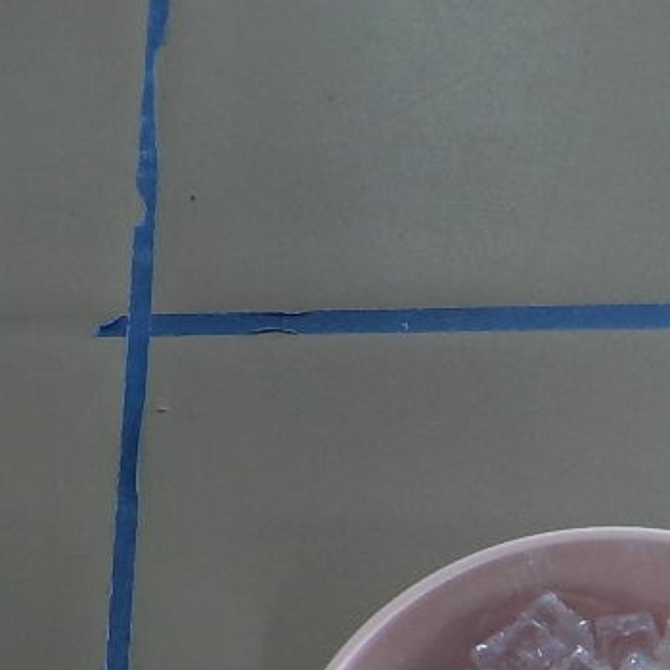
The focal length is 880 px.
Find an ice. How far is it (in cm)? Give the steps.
Location: (630, 632)
Endpoints: (598, 645), (658, 635)
Span in pixels = √((658 - 598)² + (645 - 635)²) = 61 px
True span ≈ 2.0 cm
Distance from the camera = focal length × true span / span in pixels = 880 × 2.0 / 61 = 28.9 cm
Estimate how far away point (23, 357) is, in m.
0.392
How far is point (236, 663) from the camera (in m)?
0.356
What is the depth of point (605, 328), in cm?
35.7
